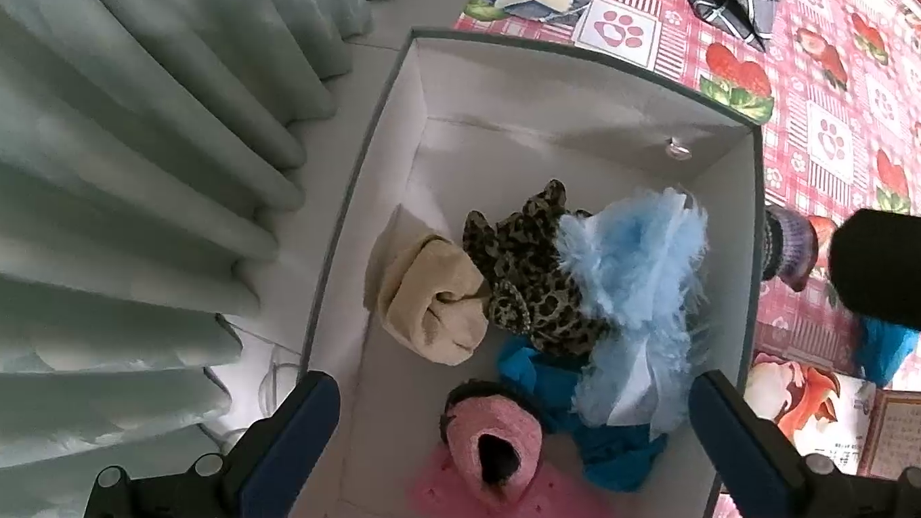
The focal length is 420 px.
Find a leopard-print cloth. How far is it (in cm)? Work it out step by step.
Location: (531, 283)
Opposite edges: (512, 213), (558, 357)
Size in the image = √((558 − 512)² + (357 − 213)²) = 151 px
Actual size ≈ 8.9 cm
Depth = focal length × actual size ÷ size in the image = 420 × 8.9 ÷ 151 = 24.8 cm
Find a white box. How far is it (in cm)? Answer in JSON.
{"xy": [565, 93], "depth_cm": 23.5}
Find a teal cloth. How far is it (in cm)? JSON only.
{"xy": [592, 439], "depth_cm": 24.1}
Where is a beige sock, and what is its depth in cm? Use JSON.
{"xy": [429, 303], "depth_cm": 21.1}
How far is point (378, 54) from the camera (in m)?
0.905
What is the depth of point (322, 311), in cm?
16.9
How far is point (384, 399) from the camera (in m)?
0.249
